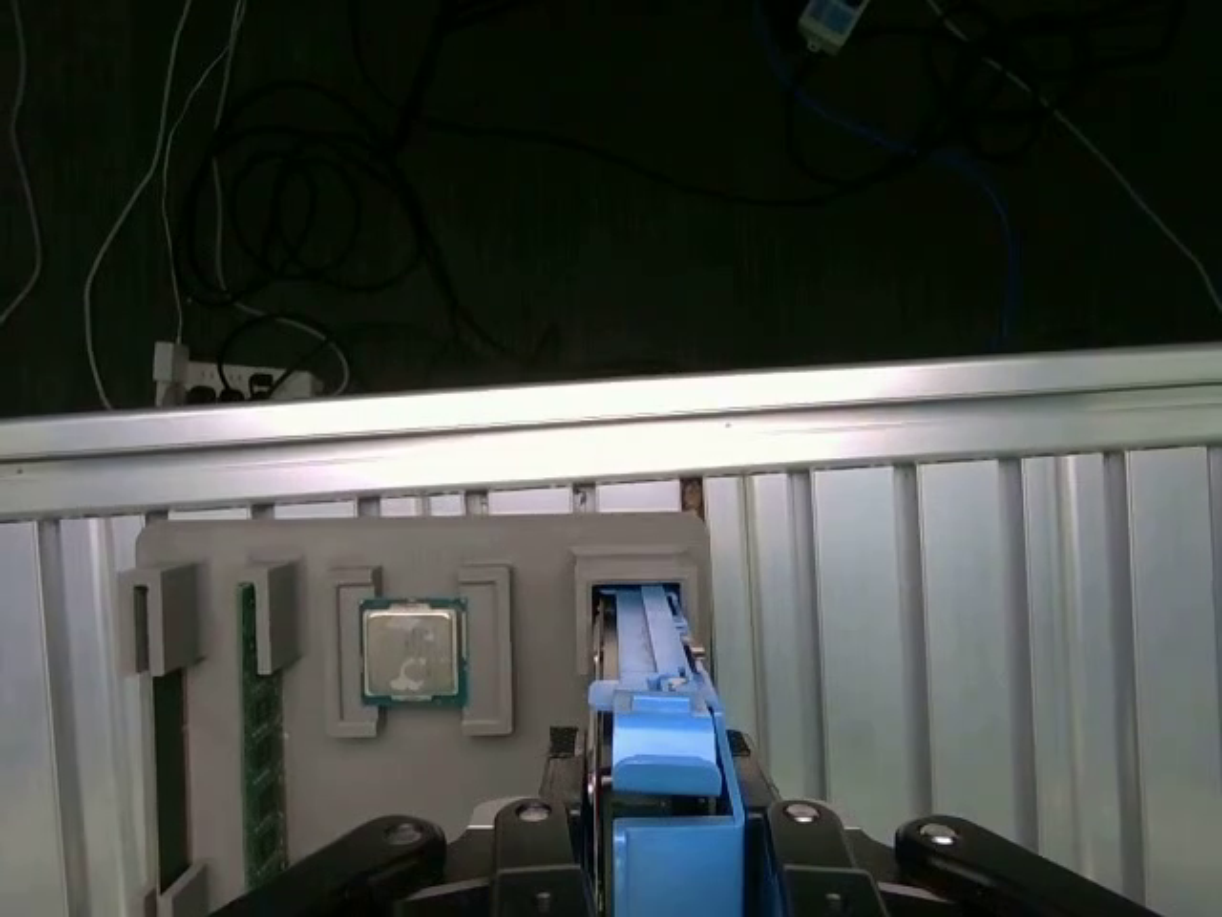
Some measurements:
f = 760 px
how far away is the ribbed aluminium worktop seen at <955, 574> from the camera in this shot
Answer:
It's 28.5 cm away.
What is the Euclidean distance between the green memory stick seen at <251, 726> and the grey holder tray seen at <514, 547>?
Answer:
Somewhere around 10.8 cm.
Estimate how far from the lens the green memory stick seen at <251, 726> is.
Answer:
Around 25.5 cm.
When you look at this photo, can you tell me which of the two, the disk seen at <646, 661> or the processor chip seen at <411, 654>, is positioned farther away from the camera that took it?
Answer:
Farther: the processor chip
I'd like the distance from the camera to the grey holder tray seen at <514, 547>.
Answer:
Maybe 27.6 cm.
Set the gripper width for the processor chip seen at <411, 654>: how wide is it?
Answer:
It measures about 3.6 cm.
